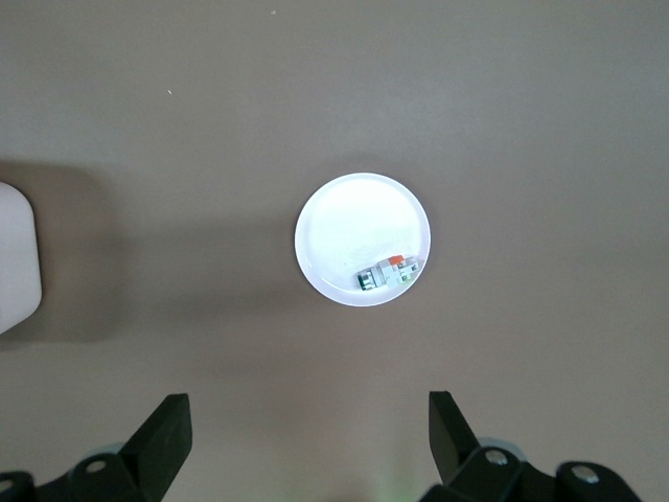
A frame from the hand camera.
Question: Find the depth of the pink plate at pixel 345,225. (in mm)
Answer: 561 mm

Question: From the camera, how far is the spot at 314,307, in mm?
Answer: 589 mm

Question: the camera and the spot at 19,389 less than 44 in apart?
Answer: yes

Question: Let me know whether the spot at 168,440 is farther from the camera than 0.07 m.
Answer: yes

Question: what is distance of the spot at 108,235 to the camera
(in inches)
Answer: 22.2 in

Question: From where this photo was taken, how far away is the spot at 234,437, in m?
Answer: 0.632 m

